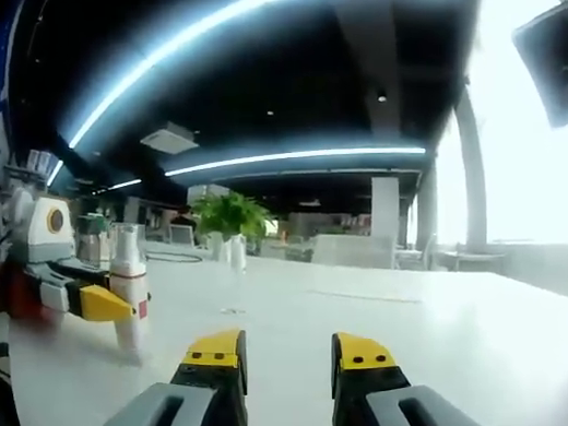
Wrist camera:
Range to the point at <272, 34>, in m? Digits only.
1.86

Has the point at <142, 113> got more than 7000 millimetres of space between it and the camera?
no

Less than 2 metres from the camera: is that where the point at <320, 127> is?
no

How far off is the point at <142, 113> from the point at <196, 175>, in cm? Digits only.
233

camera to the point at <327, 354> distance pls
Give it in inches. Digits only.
9

